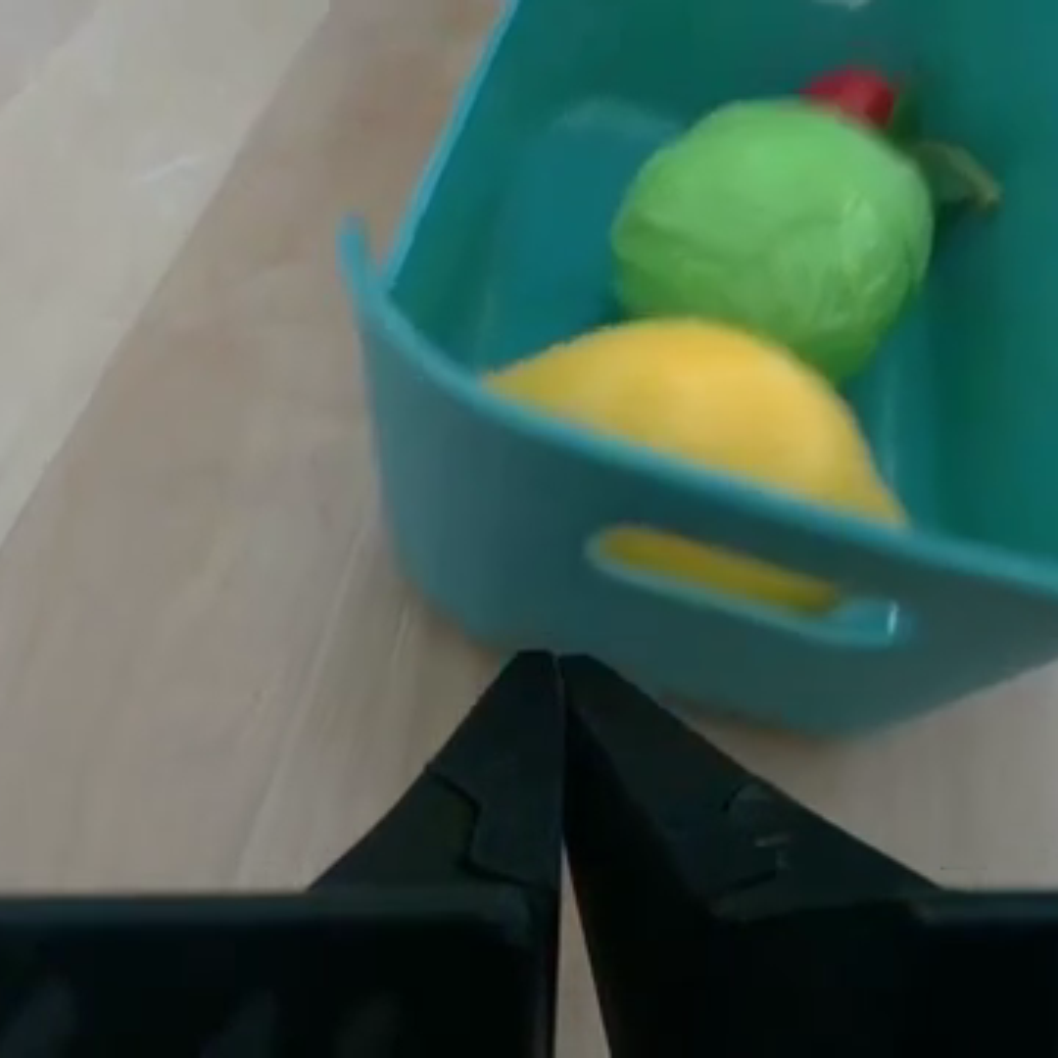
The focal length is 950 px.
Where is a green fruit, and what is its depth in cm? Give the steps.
Position in the image: (774, 224)
Endpoints: (635, 179), (923, 275)
Span in pixels = √((923 − 635)² + (275 − 179)²) = 304 px
Actual span ≈ 4.7 cm
Distance from the camera = focal length × actual span ÷ span in pixels = 950 × 4.7 ÷ 304 = 14.7 cm
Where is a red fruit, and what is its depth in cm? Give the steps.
Position in the image: (853, 89)
Endpoints: (822, 76), (894, 108)
Span in pixels = √((894 − 822)² + (108 − 76)²) = 79 px
Actual span ≈ 1.5 cm
Distance from the camera = focal length × actual span ÷ span in pixels = 950 × 1.5 ÷ 79 = 18.0 cm
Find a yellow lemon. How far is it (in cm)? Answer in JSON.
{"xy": [683, 386], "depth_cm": 11.4}
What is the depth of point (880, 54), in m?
0.183
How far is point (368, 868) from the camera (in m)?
0.062
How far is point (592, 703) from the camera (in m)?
0.091
